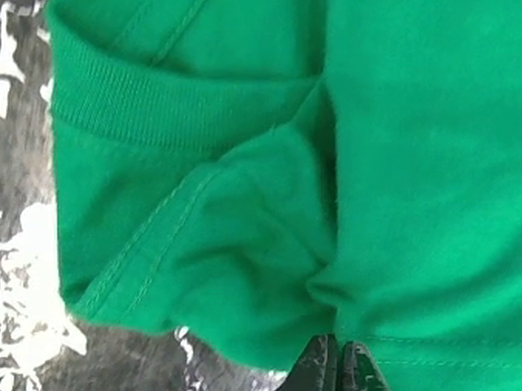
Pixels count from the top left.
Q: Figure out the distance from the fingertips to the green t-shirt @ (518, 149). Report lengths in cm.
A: 7.2 centimetres
